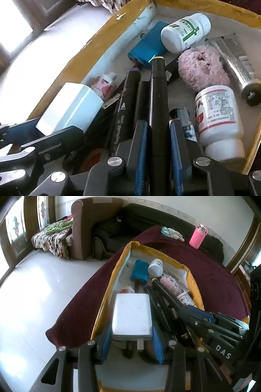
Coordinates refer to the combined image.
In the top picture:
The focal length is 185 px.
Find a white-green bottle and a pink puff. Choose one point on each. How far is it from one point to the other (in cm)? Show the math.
White-green bottle: at (186, 32), depth ≈ 18.5 cm
Pink puff: at (202, 69), depth ≈ 16.3 cm
Difference in the image plane ≈ 4.1 cm
Depth difference = 18.5 - 16.3 = 2.2 cm
Total distance = sqrt(difference in the image plane^2 + depth difference^2) = sqrt(4.1^2 + 2.2^2) = 4.7 cm
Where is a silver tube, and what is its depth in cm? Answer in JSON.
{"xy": [240, 67], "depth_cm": 15.7}
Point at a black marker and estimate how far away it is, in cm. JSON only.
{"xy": [157, 121], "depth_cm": 12.0}
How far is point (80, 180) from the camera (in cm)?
6.9
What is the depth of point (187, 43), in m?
0.188
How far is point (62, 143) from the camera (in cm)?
11.7
